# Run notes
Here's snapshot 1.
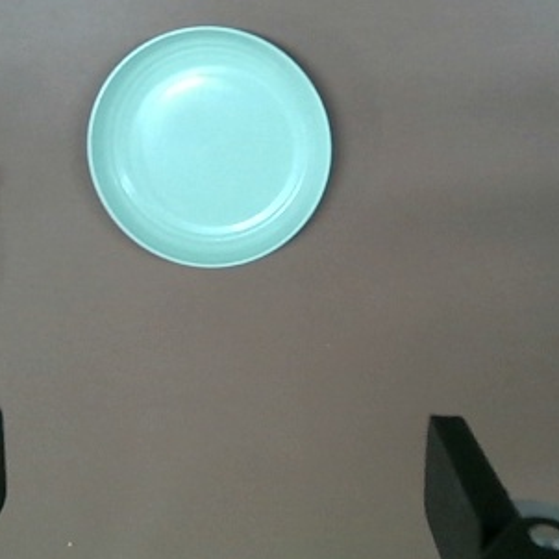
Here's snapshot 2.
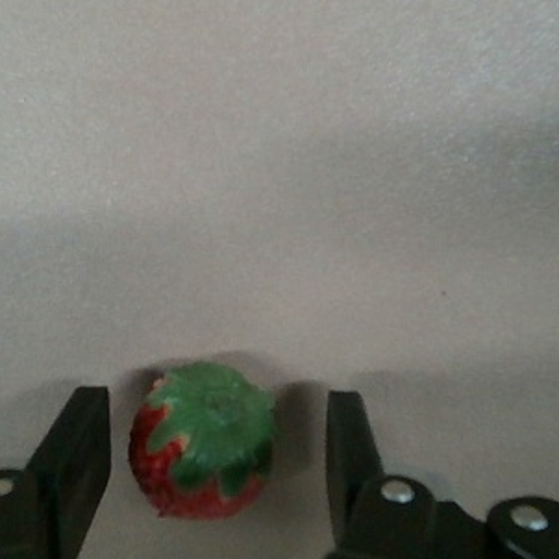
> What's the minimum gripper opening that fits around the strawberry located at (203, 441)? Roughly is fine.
3 centimetres.
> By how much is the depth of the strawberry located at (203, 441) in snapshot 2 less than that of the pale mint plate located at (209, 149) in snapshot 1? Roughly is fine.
47 centimetres.
